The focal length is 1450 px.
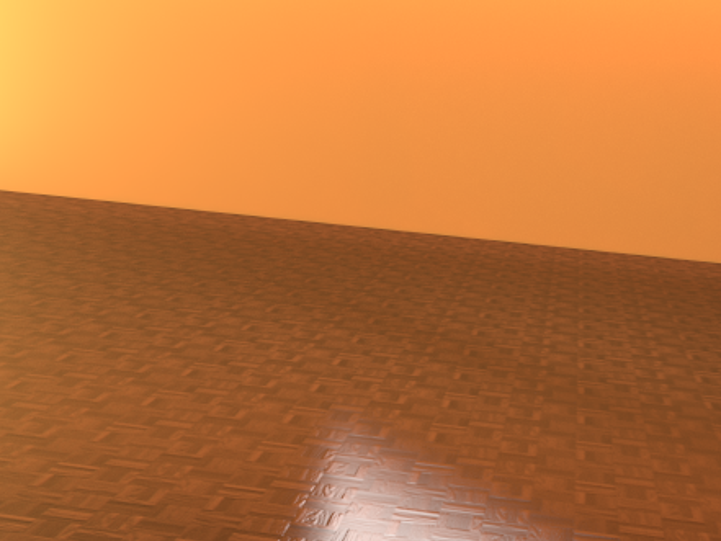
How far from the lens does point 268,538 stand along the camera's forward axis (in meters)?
3.21

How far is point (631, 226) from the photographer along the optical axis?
8821mm

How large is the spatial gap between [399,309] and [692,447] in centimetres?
208

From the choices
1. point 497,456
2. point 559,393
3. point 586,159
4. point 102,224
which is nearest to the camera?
point 497,456

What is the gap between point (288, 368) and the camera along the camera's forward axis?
16.0ft

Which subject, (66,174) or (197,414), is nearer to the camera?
(197,414)

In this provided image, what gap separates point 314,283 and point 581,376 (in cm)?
186

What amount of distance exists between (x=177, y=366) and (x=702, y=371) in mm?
1983

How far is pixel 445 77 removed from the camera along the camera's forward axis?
29.1ft

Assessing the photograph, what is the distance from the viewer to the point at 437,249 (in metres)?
8.30

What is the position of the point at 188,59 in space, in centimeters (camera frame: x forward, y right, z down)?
(910, -109, -134)

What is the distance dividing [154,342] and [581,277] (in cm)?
318

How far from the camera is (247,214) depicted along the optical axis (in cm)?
917

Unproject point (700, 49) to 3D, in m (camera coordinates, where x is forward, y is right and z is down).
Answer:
(8.62, 2.03, -1.32)

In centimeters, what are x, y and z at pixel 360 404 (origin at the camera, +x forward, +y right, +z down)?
(448, 0, 41)

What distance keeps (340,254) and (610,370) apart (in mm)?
2675

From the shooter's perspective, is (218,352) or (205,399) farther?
(218,352)

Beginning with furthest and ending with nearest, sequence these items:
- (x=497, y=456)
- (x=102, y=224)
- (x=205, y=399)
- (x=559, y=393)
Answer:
(x=102, y=224) > (x=559, y=393) > (x=205, y=399) > (x=497, y=456)

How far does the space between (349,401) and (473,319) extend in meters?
1.70

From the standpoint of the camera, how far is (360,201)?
9052 mm

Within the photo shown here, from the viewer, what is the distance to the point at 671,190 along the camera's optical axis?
8.76 meters

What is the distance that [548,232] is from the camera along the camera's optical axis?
890cm
